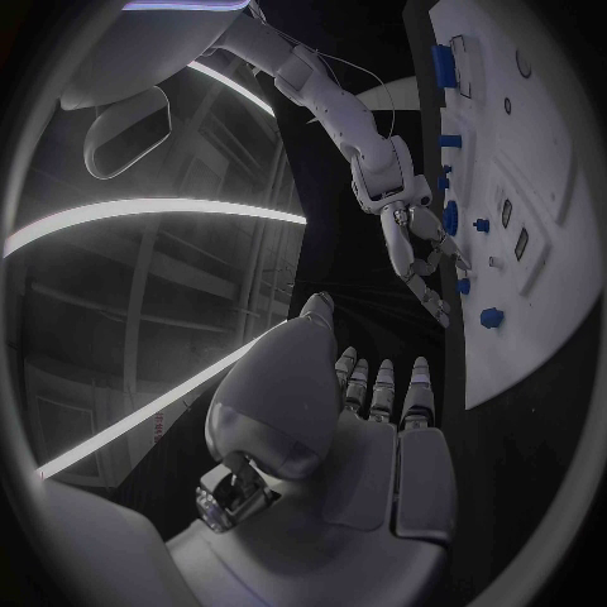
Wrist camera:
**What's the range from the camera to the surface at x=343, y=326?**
Approximately 1049 mm.

